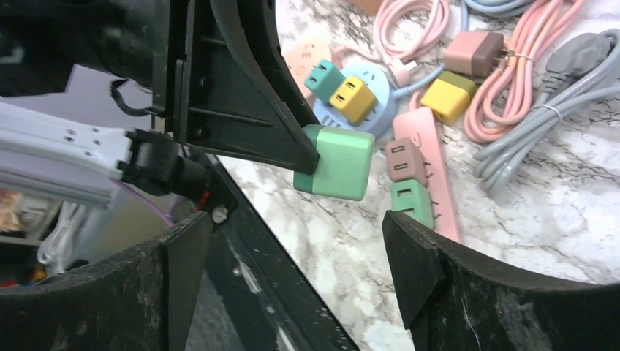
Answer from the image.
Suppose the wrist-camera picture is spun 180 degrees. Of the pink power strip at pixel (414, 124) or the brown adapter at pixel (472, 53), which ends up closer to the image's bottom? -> the brown adapter
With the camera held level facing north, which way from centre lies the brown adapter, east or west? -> east
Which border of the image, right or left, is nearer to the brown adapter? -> right
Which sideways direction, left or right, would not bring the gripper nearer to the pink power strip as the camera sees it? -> left
